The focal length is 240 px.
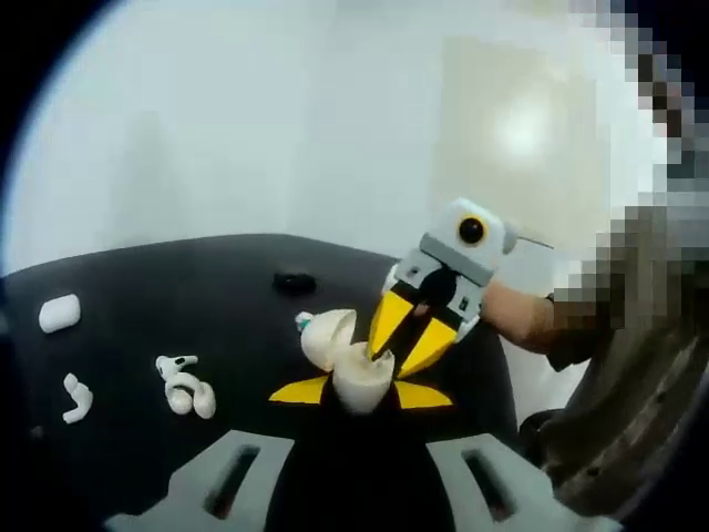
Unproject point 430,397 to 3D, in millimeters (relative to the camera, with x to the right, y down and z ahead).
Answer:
(29, 53, 86)

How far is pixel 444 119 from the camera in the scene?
0.558 meters

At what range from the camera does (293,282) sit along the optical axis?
28.7 centimetres

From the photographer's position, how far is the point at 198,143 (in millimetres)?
434

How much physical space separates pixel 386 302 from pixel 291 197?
0.760 m

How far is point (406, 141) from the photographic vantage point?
24.37 inches

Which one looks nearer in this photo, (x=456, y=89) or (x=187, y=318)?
(x=187, y=318)

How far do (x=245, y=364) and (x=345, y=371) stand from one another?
0.084 m

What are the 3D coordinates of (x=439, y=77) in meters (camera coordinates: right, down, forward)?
(0.246, -0.620, 0.520)

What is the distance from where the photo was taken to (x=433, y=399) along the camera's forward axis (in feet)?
0.275

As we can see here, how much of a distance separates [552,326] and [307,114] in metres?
0.921

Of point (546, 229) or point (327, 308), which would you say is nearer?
point (327, 308)

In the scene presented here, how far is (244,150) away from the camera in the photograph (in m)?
0.573

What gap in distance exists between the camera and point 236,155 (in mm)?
558

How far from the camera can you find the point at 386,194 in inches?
26.83

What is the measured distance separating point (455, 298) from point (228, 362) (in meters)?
0.177

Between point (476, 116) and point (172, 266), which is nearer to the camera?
point (172, 266)

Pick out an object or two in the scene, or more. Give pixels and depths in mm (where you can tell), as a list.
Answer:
- closed white case (58,314)
- single white earphone (75,397)
- black table (167,298): 188 mm
- open white charging case (353,357): 105 mm
